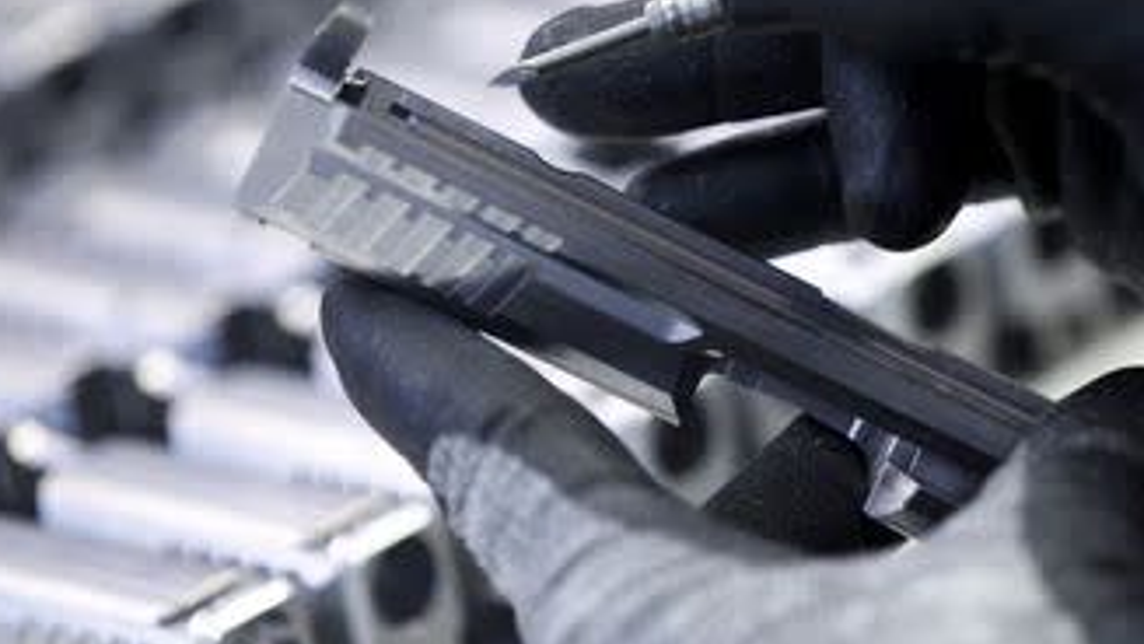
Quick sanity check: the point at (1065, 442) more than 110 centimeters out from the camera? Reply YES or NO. NO
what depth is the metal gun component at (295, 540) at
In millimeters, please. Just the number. 905
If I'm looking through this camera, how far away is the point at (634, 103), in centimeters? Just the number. 83.5
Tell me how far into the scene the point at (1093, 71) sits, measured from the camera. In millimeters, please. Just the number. 720
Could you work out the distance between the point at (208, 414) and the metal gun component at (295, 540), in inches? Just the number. 2.6
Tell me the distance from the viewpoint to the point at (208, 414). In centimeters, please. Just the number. 96.3
